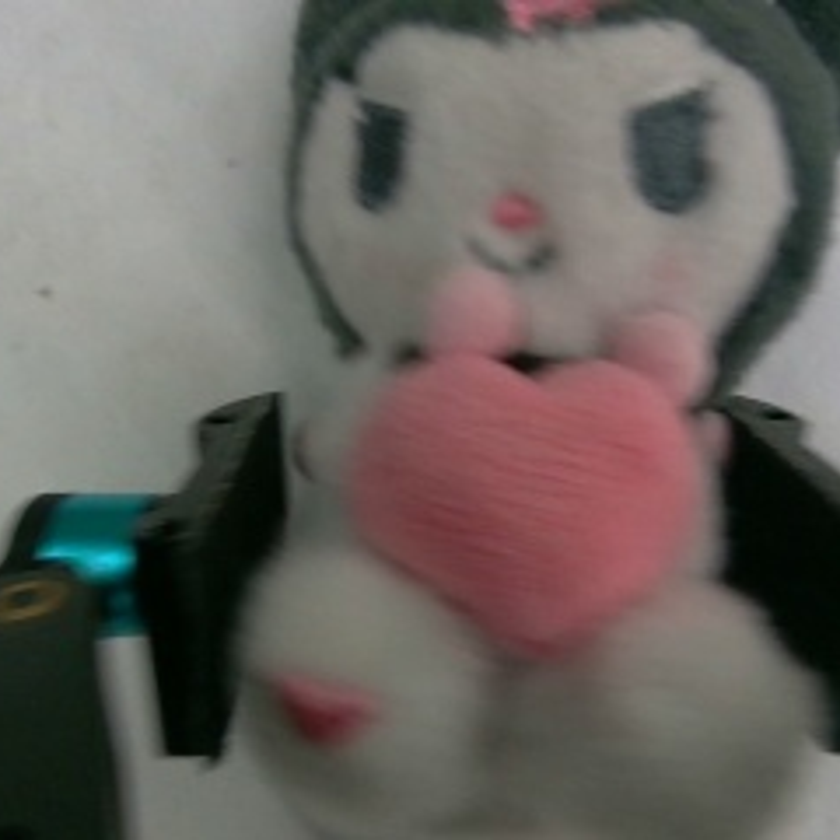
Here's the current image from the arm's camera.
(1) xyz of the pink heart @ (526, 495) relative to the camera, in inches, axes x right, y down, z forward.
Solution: 0.4, 0.2, 2.4
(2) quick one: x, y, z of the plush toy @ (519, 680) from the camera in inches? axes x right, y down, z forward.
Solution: 0.4, 0.9, 2.6
